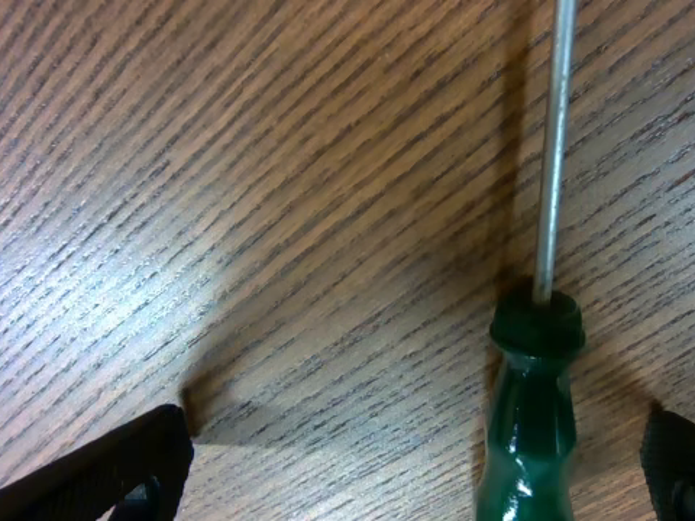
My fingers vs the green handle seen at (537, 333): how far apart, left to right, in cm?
2.0 centimeters to the right
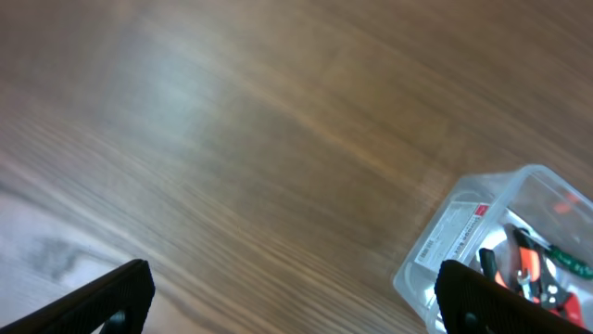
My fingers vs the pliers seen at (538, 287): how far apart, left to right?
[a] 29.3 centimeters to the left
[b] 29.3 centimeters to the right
b
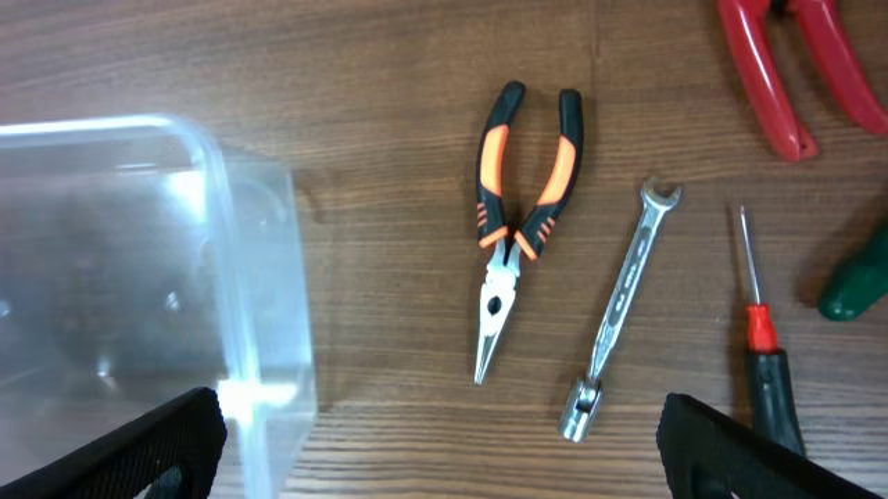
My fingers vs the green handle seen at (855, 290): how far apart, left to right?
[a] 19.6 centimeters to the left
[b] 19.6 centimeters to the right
b
